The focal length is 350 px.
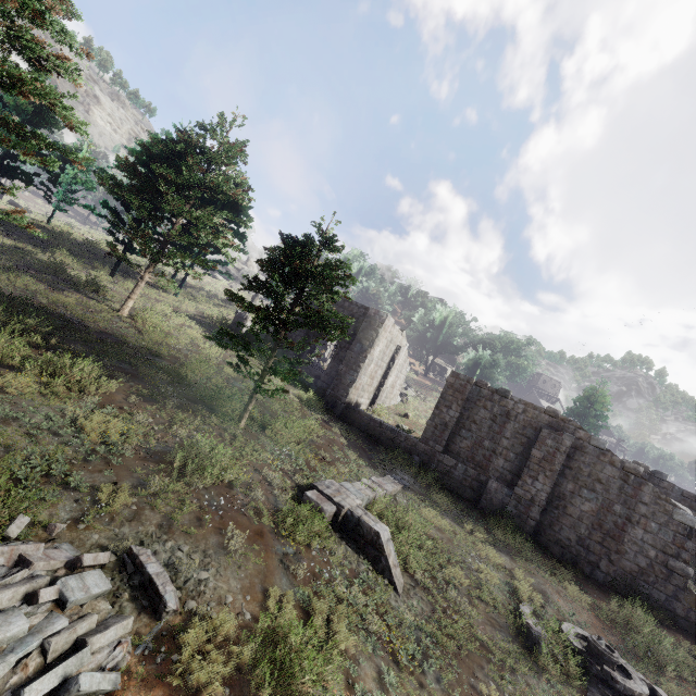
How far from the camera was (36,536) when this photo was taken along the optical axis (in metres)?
5.45

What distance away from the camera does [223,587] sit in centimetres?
609

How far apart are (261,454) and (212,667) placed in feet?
21.7

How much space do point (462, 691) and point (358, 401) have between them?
1674 cm

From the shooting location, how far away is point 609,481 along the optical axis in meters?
15.4

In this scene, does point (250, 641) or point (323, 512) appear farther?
point (323, 512)

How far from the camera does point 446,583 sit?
1036 centimetres

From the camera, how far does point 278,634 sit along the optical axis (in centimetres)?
553

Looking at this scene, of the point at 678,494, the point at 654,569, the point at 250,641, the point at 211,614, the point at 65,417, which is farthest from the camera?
the point at 678,494

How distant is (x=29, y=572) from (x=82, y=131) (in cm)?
1104

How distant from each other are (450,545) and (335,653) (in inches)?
317

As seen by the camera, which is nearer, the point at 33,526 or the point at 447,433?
the point at 33,526

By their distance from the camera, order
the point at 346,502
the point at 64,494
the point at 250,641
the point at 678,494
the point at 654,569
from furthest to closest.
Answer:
the point at 678,494 > the point at 654,569 > the point at 346,502 > the point at 64,494 > the point at 250,641

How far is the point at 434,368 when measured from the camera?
73562 mm

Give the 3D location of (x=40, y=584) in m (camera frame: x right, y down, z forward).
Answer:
(-3.98, 3.06, 4.50)

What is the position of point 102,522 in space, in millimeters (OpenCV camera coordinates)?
(-4363, 3105, 6191)

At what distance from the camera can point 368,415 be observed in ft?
66.7

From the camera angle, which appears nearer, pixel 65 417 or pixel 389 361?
pixel 65 417

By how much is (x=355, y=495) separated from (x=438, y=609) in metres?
3.66

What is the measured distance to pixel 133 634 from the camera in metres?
4.88

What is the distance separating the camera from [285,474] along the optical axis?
36.2 feet

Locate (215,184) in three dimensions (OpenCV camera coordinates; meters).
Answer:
(-6.67, -8.26, 17.56)

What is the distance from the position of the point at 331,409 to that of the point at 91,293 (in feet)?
47.8
